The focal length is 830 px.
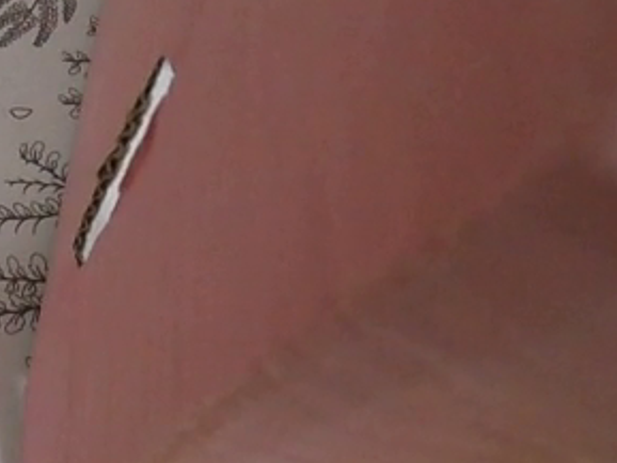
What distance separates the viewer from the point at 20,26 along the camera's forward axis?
0.532 ft

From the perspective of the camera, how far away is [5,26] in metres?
0.16

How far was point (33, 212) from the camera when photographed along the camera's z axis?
0.15m

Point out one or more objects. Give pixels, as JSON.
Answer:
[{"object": "short slit", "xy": [122, 158]}, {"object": "paper box", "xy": [440, 114]}]

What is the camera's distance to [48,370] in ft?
0.39

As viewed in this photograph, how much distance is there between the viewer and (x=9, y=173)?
0.15 m

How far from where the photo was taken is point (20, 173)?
0.15 m

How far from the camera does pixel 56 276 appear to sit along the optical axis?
133 mm
